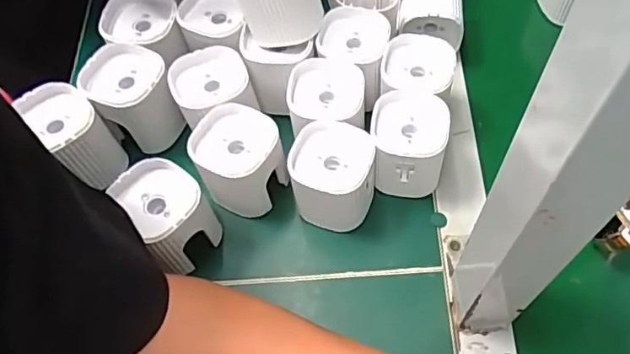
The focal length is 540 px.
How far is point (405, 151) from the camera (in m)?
0.374
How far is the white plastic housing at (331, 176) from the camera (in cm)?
39.0
